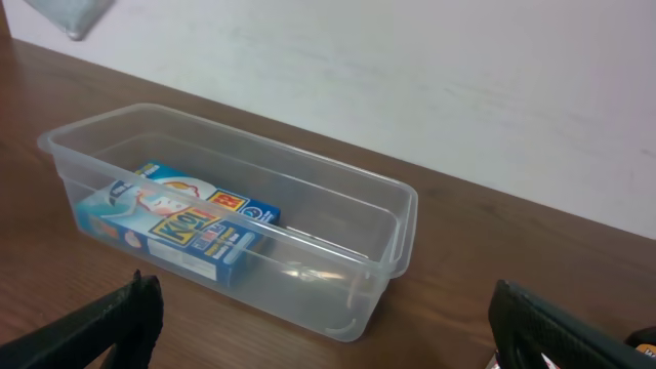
Q: Is the container @ (331, 257) less than 4 in away from the gripper tips or not?
A: no
